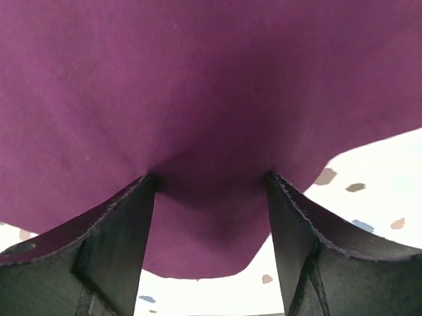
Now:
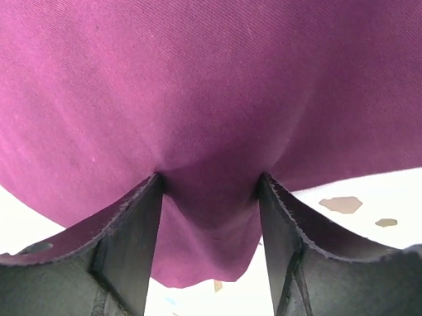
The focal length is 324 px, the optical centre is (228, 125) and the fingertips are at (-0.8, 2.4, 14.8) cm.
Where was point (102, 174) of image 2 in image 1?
[96, 172]
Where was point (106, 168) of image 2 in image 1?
[101, 166]
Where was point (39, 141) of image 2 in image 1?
[23, 144]
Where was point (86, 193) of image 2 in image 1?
[77, 195]
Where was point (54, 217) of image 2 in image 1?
[32, 225]
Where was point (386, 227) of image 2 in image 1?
[356, 191]
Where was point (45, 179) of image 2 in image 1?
[28, 184]
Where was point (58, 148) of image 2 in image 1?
[46, 150]
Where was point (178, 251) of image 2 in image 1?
[173, 244]
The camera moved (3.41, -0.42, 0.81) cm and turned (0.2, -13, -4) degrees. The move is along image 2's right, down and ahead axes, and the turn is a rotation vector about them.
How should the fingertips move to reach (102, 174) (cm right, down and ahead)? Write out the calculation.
In image 1: (96, 172)
Lens distortion: small
Corrected for the turn = (96, 172) rotated by (-0.2, 13, 4) degrees = (173, 164)
Shift in x = 173 - 102 = 71 px
Pixels from centre = 173 - 228 = -55 px
Depth = (focal length * move right - pixels from centre * move ahead) / shift = (324 * 3.41 - (-55) * 0.81) / 71 = (1104.84 - (-44.55)) / 71 = 1149.39 / 71 = 16.2 cm
Right of the camera = (x - centre x) * depth / focal length = (102 - 228) * 16.2 / 324 = -6.3 cm
Down from the camera = (y - centre y) * depth / focal length = (174 - 125) * 16.2 / 324 = 2.4 cm
Offset = (right, down, depth) - fingertips = (-6.3, 2.4, 16.2) - (-0.8, 2.4, 14.8) = (-5.5, 0.0, 1.4) cm
Would the fingertips close on that exact spot? no
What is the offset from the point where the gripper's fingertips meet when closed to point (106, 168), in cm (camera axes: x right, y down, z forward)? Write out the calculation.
In image 1: (101, 166)
Lens distortion: small
Corrected for the turn = (101, 166) rotated by (-0.2, 13, 4) degrees = (178, 159)
Shift in x = 178 - 106 = 72 px
Pixels from centre = 178 - 228 = -50 px
Depth = (focal length * move right - pixels from centre * move ahead) / shift = (324 * 3.41 - (-50) * 0.81) / 72 = (1104.84 - (-40.5)) / 72 = 1145.34 / 72 = 15.9 cm
Right of the camera = (x - centre x) * depth / focal length = (106 - 228) * 15.9 / 324 = -6.0 cm
Down from the camera = (y - centre y) * depth / focal length = (168 - 125) * 15.9 / 324 = 2.1 cm
Offset = (right, down, depth) - fingertips = (-6.0, 2.1, 15.9) - (-0.8, 2.4, 14.8) = (-5.2, -0.3, 1.1) cm
Would the fingertips close on that exact spot? no
